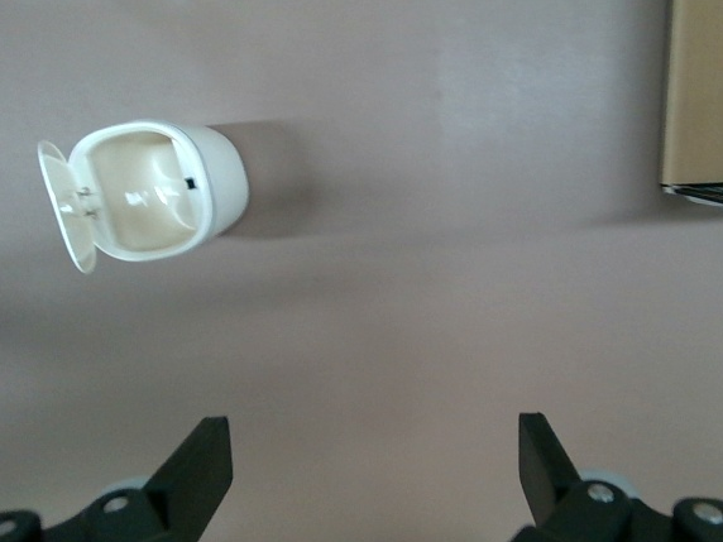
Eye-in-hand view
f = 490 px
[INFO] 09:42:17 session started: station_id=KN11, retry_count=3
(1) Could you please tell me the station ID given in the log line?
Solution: The station ID is KN11.
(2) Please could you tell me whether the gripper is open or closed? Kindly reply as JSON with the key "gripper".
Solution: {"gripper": "open"}
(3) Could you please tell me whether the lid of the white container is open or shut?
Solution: Open
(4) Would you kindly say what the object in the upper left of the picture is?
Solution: A small white bin with a lid
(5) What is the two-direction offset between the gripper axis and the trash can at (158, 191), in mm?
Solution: 247 millimetres to the left / 61 millimetres up
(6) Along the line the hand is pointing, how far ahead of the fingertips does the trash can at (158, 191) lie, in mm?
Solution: 346 millimetres
